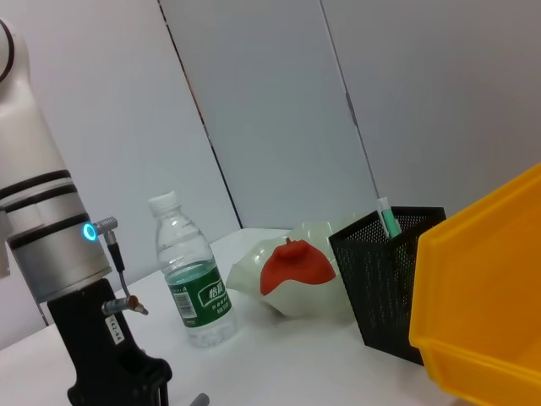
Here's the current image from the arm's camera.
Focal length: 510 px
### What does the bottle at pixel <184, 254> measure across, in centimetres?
approximately 5.8 centimetres

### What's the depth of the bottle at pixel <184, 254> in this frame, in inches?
approximately 22.1 inches

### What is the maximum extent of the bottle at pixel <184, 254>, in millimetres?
approximately 176 millimetres

